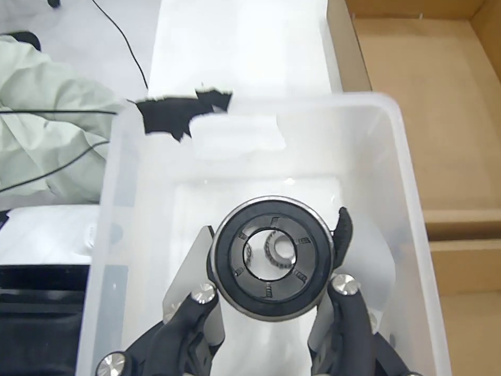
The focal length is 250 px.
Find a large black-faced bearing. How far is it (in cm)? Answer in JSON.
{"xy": [286, 297], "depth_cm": 10.6}
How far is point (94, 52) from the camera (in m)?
1.110
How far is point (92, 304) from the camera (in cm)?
13.7
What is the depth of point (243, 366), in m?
0.209
